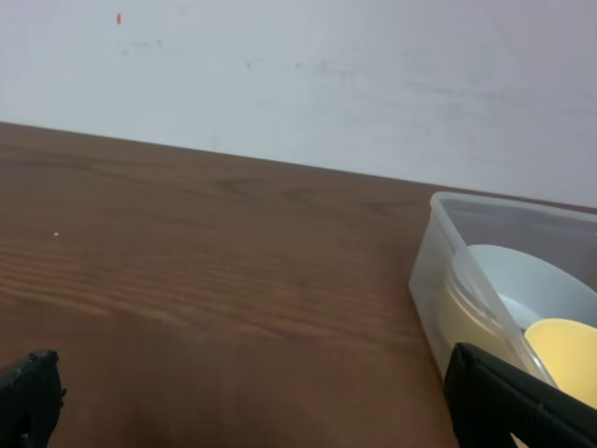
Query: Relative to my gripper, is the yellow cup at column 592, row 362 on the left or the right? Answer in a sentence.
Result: To center on the yellow cup at column 592, row 362, the arm must translate right.
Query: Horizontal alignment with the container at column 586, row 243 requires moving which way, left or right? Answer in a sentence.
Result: The container at column 586, row 243 lies to the gripper's right.
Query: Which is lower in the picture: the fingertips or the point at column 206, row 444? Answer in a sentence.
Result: In the picture, the point at column 206, row 444 appears lower than the fingertips.
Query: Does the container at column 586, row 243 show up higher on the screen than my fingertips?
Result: Yes.
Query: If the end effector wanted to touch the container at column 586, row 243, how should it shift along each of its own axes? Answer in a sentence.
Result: The hand-frame displacement from the fingertips to the container at column 586, row 243 is 31.9 cm to the right, 10.8 cm down and 25.9 cm forward.
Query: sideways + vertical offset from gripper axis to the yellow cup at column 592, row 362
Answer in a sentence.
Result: In the gripper's own frame, pointing the fingers straight at the yellow cup at column 592, row 362 calls for a shift of 20.7 cm to the right and 10.6 cm down.
